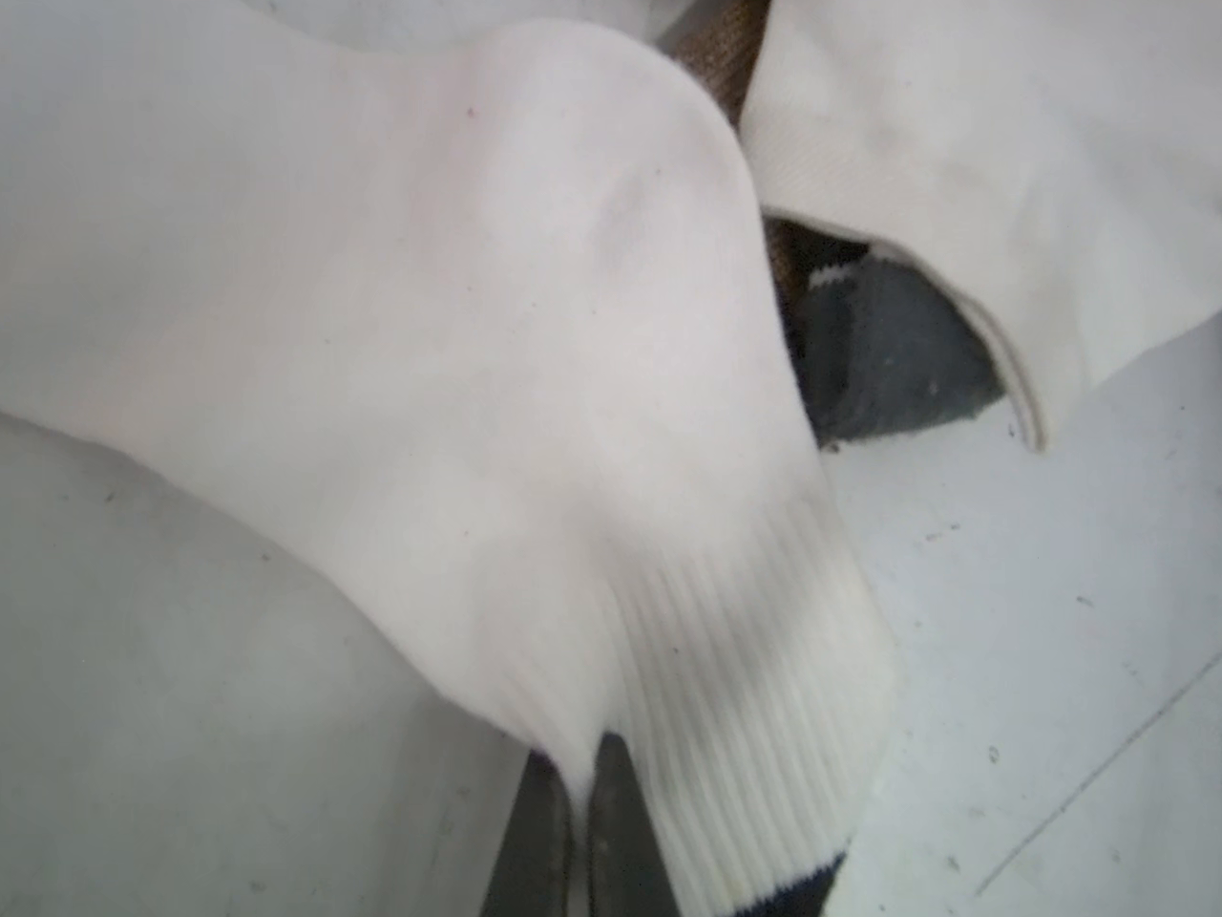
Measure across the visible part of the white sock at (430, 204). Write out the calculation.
Physical size: about 9.5 cm
Edge pixels: (225, 510), (553, 22)
Size in pixels = sqrt((553 - 225)^2 + (510 - 22)^2) = 588 px
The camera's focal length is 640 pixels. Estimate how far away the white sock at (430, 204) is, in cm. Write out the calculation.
Distance = focal length * physical size / size in pixels = 640 * 9.5 / 588 = 10.3 cm
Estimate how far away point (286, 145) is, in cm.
10.8
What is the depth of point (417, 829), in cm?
9.4
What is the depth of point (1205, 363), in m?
0.126
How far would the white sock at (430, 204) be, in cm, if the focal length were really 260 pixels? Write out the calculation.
Distance = focal length * physical size / size in pixels = 260 * 9.5 / 588 = 4.2 cm
